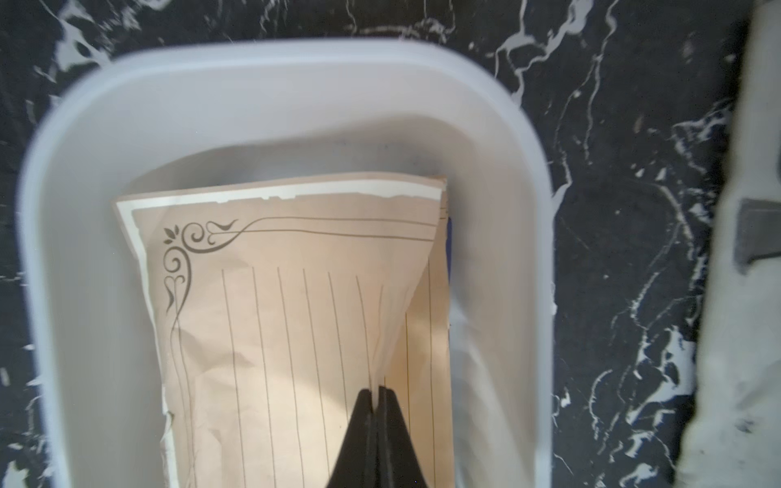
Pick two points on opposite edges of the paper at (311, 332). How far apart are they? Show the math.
Actual span ~ 13.2 cm
Edges: (156, 336), (447, 329)
Apparent span = sqrt((447 - 156)**2 + (336 - 329)**2) = 291 px
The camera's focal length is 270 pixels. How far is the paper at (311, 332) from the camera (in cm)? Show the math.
Depth = focal length * actual span / apparent span = 270 * 13.2 / 291 = 12.2 cm
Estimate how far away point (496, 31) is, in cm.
14.2
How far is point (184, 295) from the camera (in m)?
0.114
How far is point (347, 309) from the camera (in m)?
0.115
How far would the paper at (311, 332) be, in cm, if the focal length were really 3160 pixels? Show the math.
Depth = focal length * actual span / apparent span = 3160 * 13.2 / 291 = 143.3 cm
